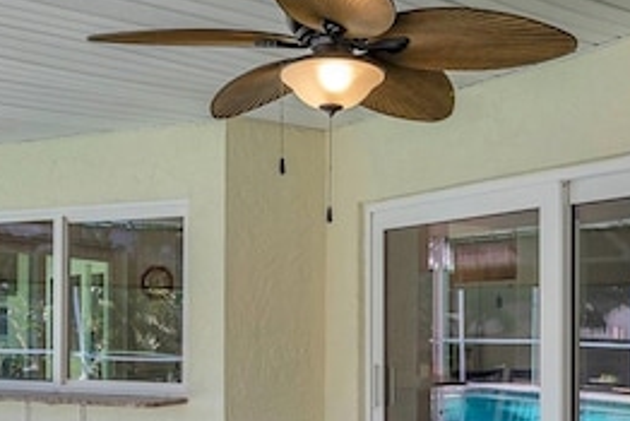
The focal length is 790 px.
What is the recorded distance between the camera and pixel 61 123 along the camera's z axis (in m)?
4.47

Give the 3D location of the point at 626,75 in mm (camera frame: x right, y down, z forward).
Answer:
(1199, -503, 3108)

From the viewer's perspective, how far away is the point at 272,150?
14.4ft

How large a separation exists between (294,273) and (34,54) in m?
1.73

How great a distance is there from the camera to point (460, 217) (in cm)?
381

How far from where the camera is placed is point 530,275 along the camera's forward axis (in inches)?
136

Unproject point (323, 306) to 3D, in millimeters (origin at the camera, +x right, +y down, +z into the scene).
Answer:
(50, 554, 4419)

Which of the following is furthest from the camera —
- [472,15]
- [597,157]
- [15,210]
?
[15,210]

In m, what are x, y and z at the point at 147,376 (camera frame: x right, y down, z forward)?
(-0.94, 0.94, 4.38)

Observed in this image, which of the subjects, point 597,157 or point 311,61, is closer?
point 311,61

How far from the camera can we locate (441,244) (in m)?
3.92

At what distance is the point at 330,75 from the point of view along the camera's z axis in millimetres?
1925

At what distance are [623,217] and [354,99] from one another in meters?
1.61

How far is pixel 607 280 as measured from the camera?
3159 millimetres

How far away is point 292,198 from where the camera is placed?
4416 mm

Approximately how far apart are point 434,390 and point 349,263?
0.85 m

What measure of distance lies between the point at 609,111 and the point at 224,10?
1.52 m

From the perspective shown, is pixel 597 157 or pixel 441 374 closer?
pixel 597 157

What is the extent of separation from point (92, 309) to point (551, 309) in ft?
8.78

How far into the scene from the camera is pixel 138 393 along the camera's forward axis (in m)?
4.33

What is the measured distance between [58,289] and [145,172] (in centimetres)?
91

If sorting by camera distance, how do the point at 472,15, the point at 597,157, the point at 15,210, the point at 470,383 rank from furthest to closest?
the point at 15,210 → the point at 470,383 → the point at 597,157 → the point at 472,15

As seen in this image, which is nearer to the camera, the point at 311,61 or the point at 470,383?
the point at 311,61
